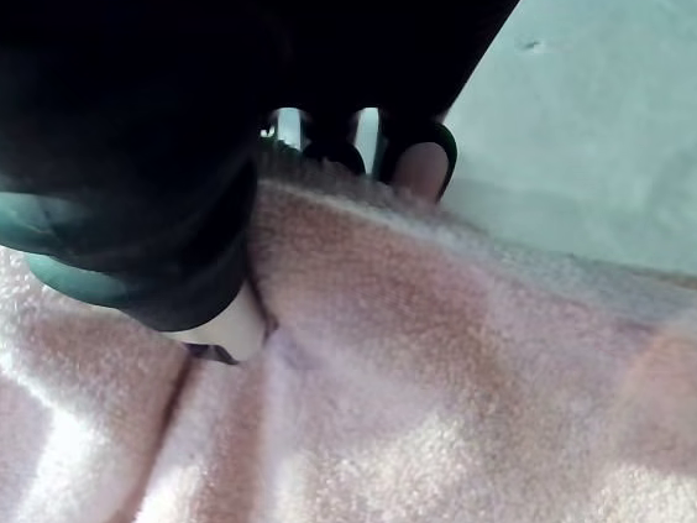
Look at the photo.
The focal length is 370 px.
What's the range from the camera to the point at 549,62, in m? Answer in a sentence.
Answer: The camera is separated from the point at 549,62 by 0.161 m.
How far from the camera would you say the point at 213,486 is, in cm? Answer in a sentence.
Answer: Relative to the camera, the point at 213,486 sits at a depth of 8.5 cm.
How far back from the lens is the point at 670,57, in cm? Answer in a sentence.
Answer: The range from the camera to the point at 670,57 is 16.3 cm.
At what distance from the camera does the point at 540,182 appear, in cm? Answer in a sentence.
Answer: The depth of the point at 540,182 is 16.0 cm.
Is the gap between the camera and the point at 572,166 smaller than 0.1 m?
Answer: No.
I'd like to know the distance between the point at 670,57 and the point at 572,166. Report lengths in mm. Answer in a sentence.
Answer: The point at 670,57 and the point at 572,166 are 60 mm apart.
